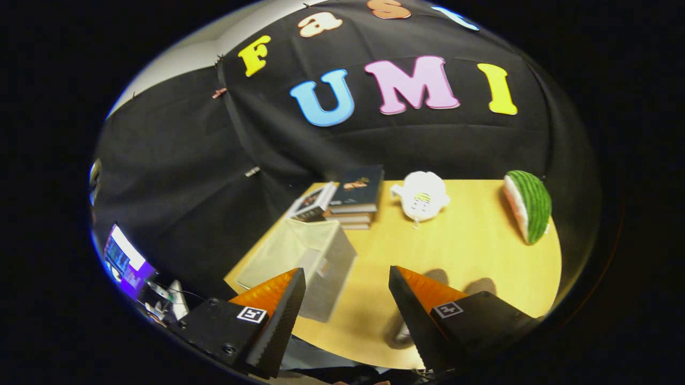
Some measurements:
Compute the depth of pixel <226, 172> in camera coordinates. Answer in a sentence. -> The image puts pixel <226, 172> at a depth of 96.8 cm.
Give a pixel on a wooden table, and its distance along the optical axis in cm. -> <471, 257>, 35.1 cm
